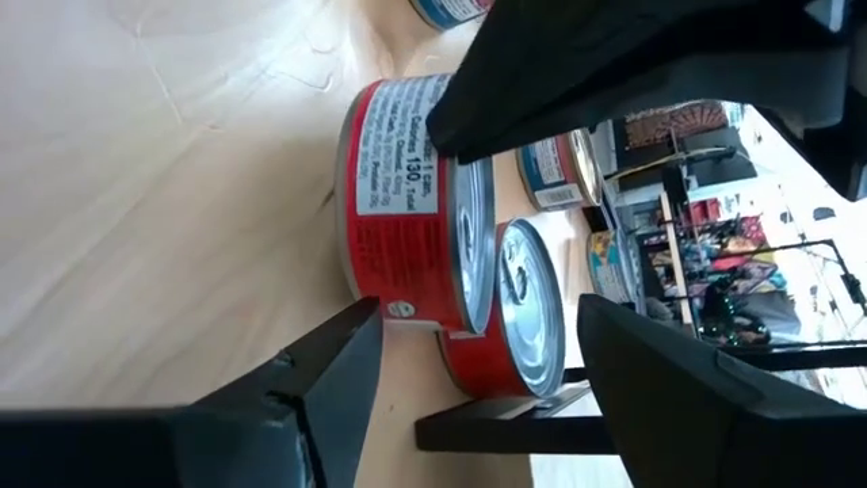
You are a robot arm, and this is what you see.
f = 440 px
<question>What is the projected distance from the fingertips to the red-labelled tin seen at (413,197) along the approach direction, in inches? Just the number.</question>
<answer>0.9</answer>
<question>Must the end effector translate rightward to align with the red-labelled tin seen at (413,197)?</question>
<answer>No</answer>
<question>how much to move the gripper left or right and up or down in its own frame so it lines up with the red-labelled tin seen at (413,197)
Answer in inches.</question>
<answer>left 0.6 and up 1.0</answer>
